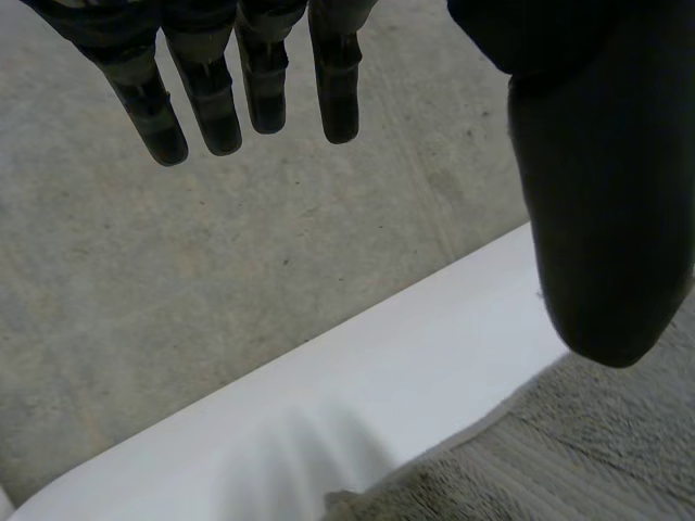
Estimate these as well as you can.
- Please report the distance between the lens and the point at (484, 65). (Unit: millimetres)
- 600 millimeters from the camera.
- Is the point at (447, 60) out past 900 millimeters from the camera?
- no
- So how far away from us is the point at (466, 129) in this picture, in millimetres?
- Estimated at 593 millimeters.
